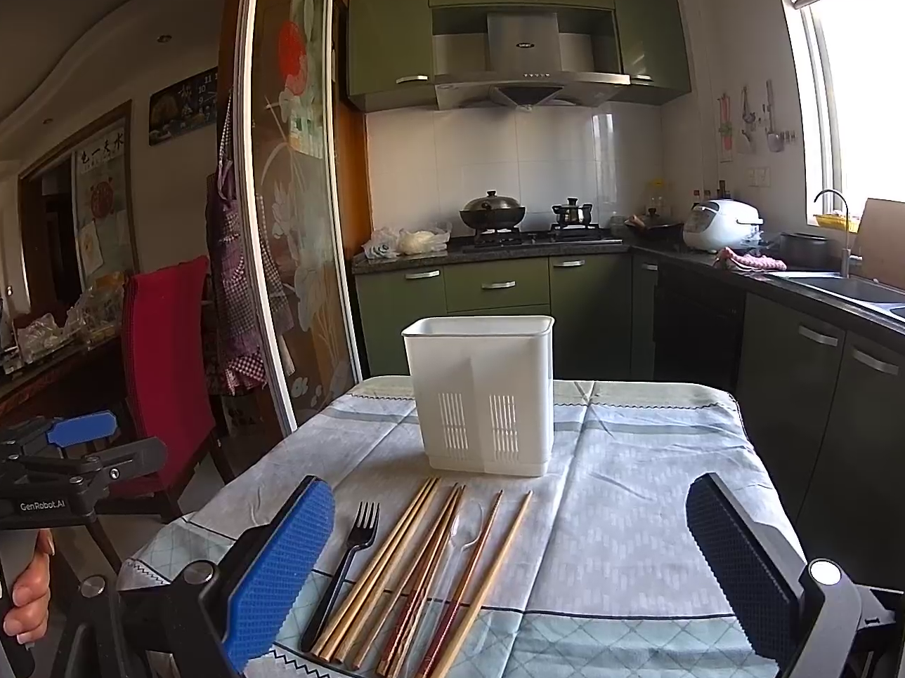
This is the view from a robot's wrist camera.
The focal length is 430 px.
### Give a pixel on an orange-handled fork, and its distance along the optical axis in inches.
I don't see the orange-handled fork anywhere in the frame.

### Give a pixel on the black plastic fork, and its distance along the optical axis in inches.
x=343, y=567, 13 inches

